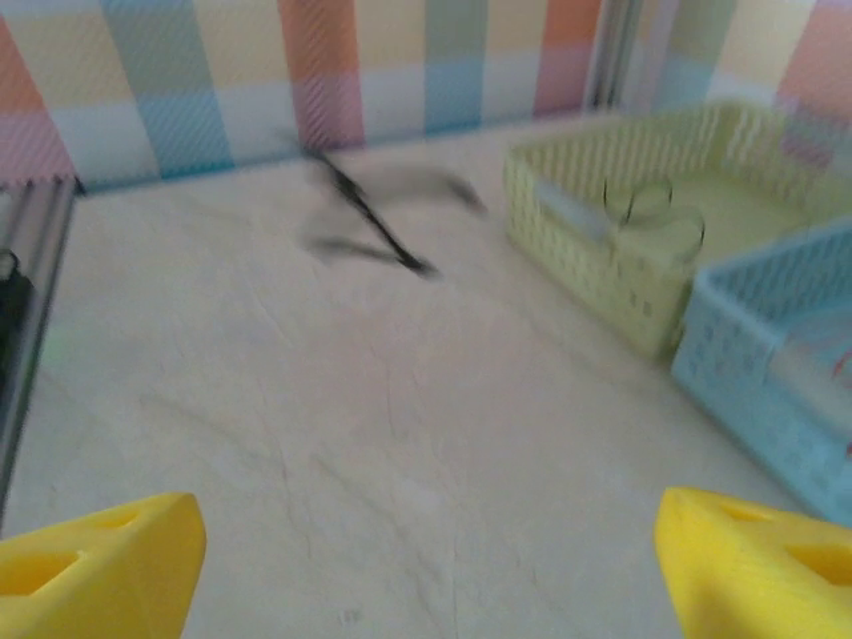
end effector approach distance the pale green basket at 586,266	30 cm
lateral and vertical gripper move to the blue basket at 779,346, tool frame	Right: 17 cm; down: 5 cm
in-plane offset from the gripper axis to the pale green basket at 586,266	Right: 12 cm; down: 6 cm
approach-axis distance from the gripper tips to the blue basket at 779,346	16 cm
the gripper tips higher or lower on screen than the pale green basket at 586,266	Lower
